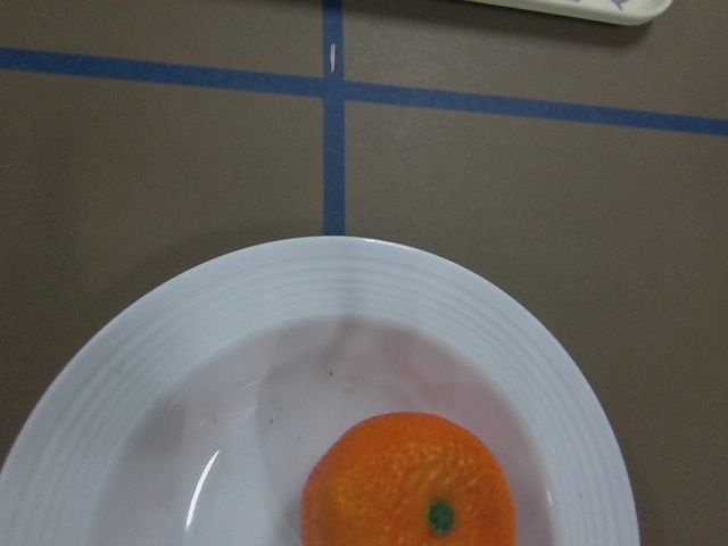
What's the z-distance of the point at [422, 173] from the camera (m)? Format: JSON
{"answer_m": 0.273}
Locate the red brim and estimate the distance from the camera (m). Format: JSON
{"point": null, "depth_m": null}
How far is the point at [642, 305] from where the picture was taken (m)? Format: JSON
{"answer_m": 0.282}
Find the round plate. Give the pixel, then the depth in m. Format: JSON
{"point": [342, 286], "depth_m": 0.212}
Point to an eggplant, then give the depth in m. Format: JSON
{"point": null, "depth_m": null}
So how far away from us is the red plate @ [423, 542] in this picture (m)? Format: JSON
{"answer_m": null}
